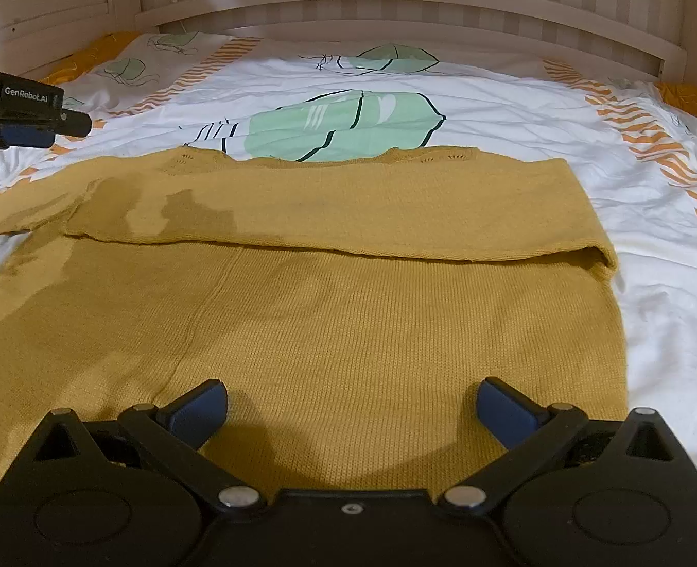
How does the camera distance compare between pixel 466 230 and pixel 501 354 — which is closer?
pixel 501 354

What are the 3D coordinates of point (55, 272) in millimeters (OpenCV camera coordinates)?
(-196, -9, 202)

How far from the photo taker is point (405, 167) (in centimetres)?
28.2

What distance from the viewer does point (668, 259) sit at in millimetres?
198

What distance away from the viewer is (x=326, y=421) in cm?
12.4

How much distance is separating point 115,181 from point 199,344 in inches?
9.74

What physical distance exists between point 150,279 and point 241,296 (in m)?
0.062

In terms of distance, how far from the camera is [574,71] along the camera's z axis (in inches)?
29.76

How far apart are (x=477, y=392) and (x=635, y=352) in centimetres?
9.1

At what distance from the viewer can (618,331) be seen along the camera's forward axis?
0.476 feet

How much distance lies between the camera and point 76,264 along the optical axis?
0.209m

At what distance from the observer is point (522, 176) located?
0.263 metres

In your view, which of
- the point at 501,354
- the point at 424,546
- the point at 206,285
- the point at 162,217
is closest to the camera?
the point at 424,546

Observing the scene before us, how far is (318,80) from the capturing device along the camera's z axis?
0.604 m

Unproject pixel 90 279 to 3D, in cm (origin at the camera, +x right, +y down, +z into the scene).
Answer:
(-15.8, -0.4, 19.6)

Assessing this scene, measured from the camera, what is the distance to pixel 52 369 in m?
0.140

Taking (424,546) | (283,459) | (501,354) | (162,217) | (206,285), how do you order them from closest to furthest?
(424,546) < (283,459) < (501,354) < (206,285) < (162,217)

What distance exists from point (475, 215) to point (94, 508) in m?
0.227

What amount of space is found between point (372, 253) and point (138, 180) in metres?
0.242

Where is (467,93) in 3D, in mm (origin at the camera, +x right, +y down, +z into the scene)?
(175, -284, 503)

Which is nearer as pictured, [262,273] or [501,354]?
[501,354]

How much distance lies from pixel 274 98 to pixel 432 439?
50.6 cm

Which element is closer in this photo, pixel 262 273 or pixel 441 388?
pixel 441 388
